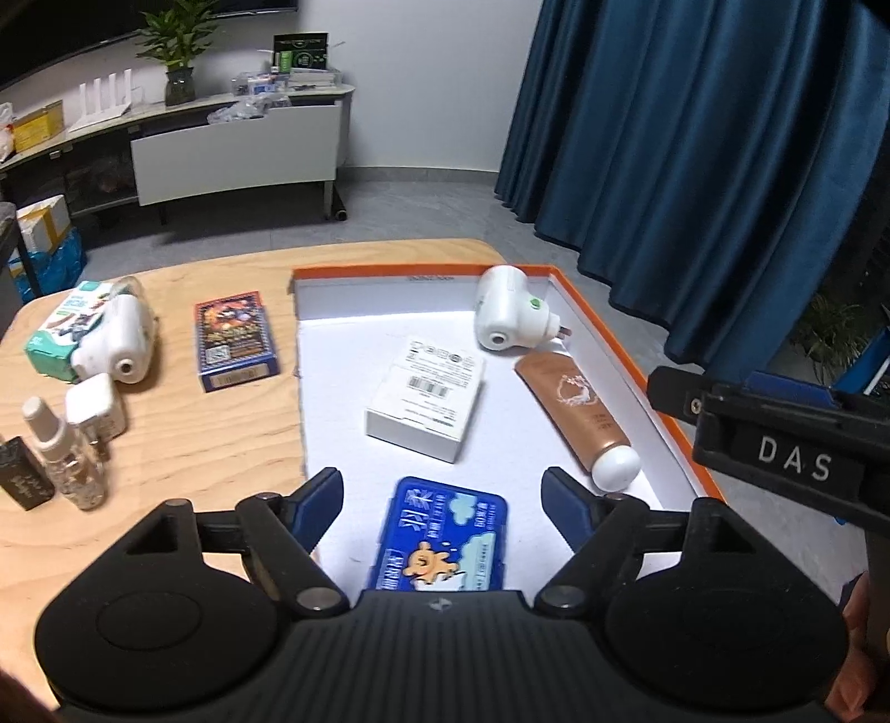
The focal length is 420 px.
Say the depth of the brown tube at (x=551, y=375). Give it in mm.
306
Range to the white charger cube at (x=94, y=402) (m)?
0.204
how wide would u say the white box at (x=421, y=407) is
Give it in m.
0.058
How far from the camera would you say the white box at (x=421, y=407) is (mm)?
250
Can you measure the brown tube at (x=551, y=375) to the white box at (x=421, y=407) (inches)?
4.4
